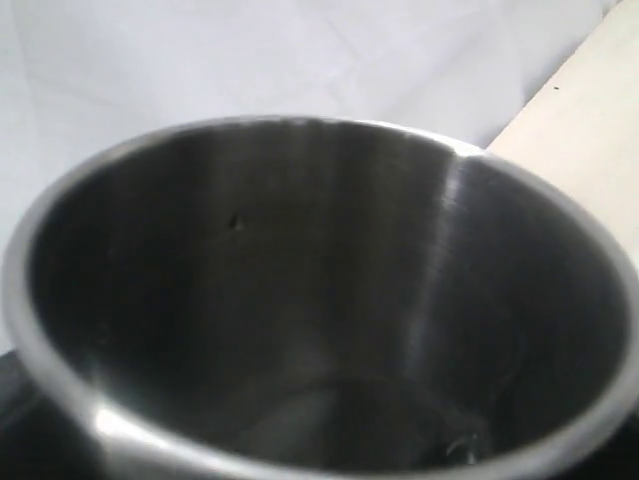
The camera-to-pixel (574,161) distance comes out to 0.474 m.
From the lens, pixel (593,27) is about 0.656 m away.
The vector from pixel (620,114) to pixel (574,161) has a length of 0.077 m.
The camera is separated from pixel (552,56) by 0.616 m.
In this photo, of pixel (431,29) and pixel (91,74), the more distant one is pixel (431,29).
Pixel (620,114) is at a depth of 0.494 m.
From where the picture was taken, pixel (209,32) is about 0.386 m away.
